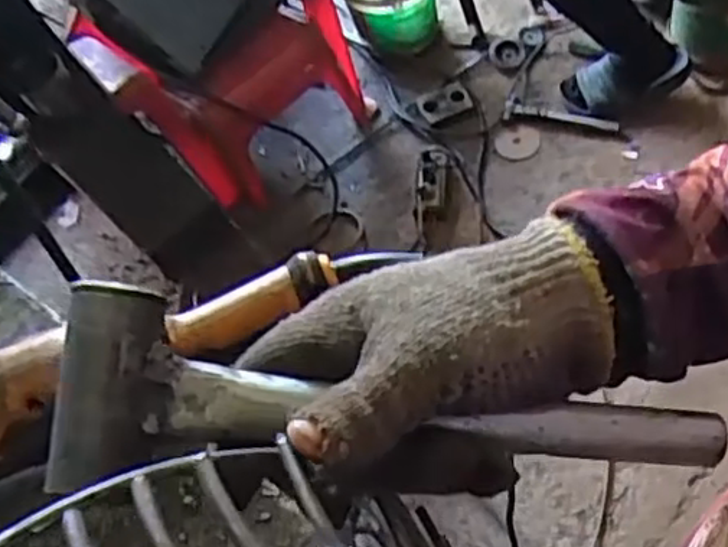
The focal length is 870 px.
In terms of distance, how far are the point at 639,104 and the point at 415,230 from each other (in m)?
0.503

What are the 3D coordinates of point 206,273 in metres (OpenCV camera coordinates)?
(-0.277, 0.009, 1.752)

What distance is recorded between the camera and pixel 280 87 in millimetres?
1769

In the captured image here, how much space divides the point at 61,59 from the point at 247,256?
0.434 meters

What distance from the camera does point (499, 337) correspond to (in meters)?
0.297

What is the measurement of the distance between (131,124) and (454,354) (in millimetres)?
1492

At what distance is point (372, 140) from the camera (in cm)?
181.9

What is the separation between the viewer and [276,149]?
5.936 feet

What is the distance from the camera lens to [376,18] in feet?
5.975

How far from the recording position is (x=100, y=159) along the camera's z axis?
5.367 feet

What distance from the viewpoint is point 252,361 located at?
13.09 inches

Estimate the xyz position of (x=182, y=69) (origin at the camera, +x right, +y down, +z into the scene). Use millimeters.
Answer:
(-287, -335, 1642)

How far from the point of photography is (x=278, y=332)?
33.2 cm

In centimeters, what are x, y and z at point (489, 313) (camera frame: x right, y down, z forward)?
(4.4, 1.4, 30.1)

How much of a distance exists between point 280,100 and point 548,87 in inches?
21.09

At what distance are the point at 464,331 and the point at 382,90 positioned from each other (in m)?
1.599

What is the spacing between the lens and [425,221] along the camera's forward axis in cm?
170.8
